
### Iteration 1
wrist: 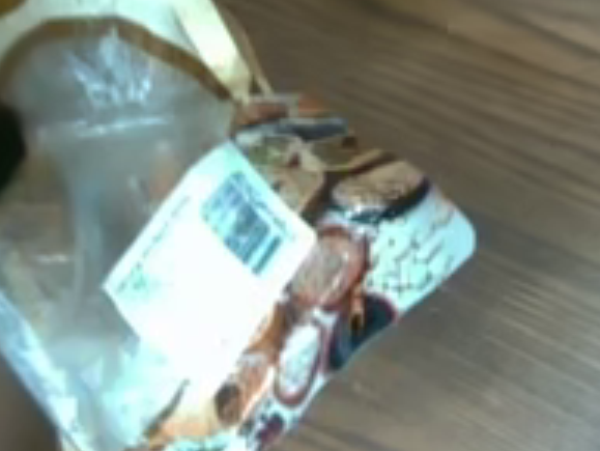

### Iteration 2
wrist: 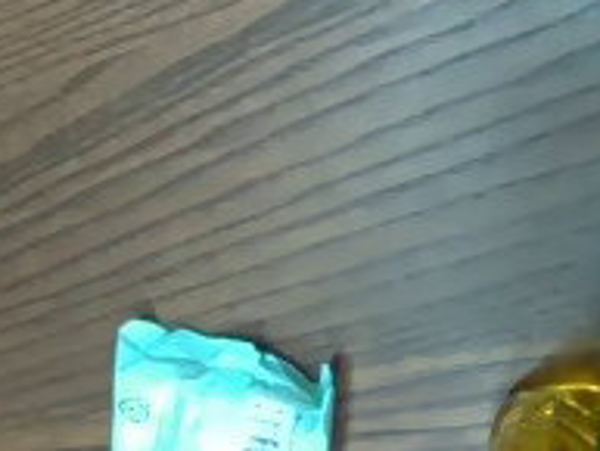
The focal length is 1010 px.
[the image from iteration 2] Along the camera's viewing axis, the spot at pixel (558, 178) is 294 mm out.
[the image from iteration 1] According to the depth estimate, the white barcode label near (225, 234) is 234 mm from the camera.
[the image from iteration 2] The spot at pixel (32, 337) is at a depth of 372 mm.
